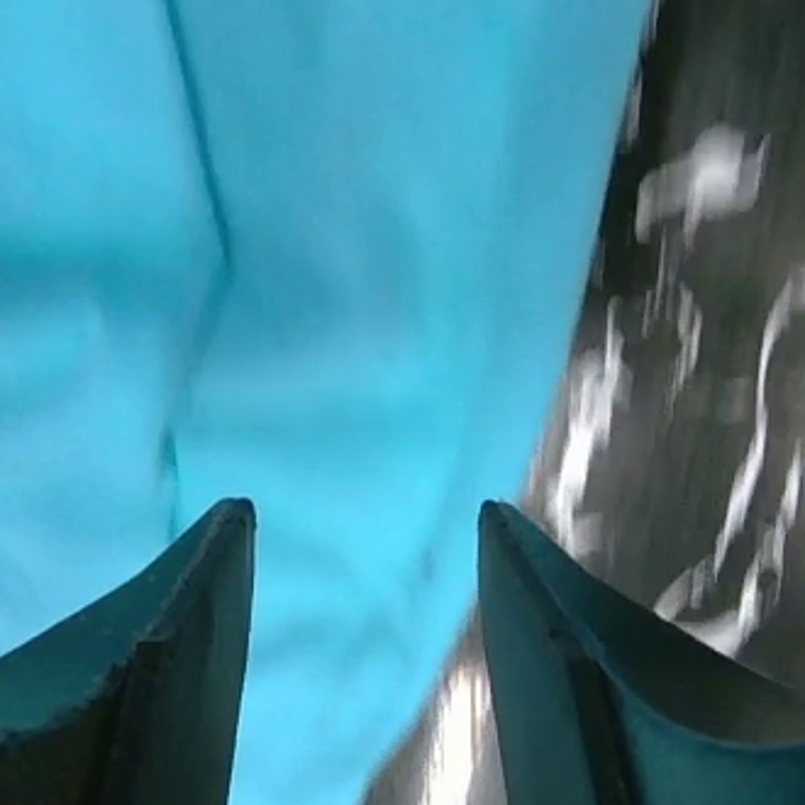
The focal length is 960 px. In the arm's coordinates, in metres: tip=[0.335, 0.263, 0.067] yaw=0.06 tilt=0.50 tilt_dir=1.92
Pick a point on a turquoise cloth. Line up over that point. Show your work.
Turquoise cloth: pixel (71, 96)
Where the gripper would land: (405, 393)
Gap right in the picture ≈ -0.060 m
Gap up in the picture ≈ 0.061 m
Picture right, in the arm's axes = (cos(yaw), sin(yaw)) = (cos(0.06), sin(0.06)) = (0.998, 0.060)
Picture up, in the arm's axes = (-sin(yaw), cos(yaw)) = (-0.060, 0.998)
Move = gap right * picture right + gap up * picture up = -0.060 * (0.998, 0.060) + 0.061 * (-0.060, 0.998) = (-0.064, 0.057) m
Goal = tip + move = (0.335, 0.263) + (-0.064, 0.057) = (0.271, 0.320) m
Distance to move = sqrt((-0.064)^2 + 0.057^2) = 0.086 m
Lined up before moving (within 0.02 m)? 0.086 >= 0.02, so no
